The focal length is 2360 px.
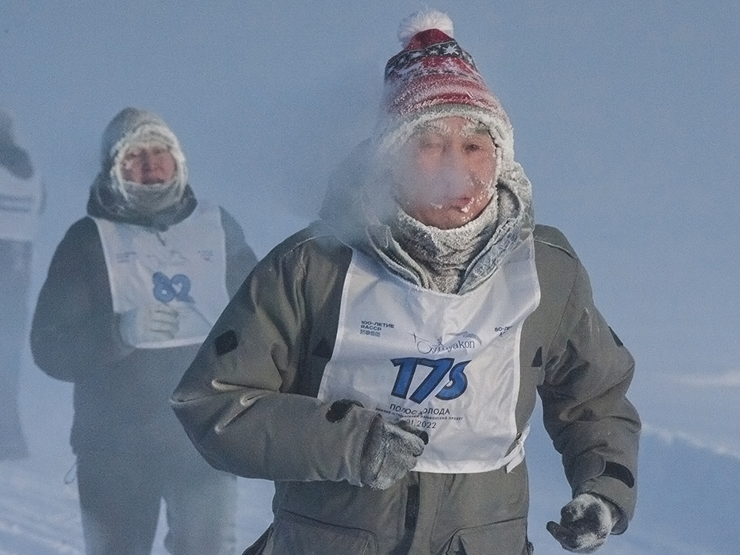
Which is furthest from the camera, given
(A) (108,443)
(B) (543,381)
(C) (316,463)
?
(A) (108,443)

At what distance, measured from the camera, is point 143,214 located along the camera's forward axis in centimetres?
747

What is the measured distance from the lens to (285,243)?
12.6 feet

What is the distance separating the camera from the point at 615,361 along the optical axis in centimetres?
411

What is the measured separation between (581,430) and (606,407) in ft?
0.20

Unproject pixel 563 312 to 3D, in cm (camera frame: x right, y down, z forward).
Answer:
(33, 6, 397)

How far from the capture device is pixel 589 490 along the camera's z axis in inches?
153

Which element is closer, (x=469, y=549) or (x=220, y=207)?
(x=469, y=549)

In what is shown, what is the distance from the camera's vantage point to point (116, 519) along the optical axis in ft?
23.1

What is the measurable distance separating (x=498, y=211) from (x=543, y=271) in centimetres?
15

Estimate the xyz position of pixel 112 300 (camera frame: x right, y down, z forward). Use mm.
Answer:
(-790, 72, 7224)

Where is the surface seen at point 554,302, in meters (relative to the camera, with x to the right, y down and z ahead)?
(0.31, 0.04, 3.92)

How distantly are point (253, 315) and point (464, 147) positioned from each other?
45 centimetres

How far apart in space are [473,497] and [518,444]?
0.70 feet

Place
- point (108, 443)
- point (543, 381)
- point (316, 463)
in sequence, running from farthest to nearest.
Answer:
point (108, 443) > point (543, 381) > point (316, 463)

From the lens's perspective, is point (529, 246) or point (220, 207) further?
point (220, 207)

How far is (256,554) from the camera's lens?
3946mm

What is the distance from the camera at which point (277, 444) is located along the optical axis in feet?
11.6

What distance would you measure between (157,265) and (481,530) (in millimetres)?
3735

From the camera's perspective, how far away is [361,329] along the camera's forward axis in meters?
3.72

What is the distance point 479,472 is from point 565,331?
314 mm

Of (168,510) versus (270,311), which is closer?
(270,311)

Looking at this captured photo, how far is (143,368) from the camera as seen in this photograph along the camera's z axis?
718 cm
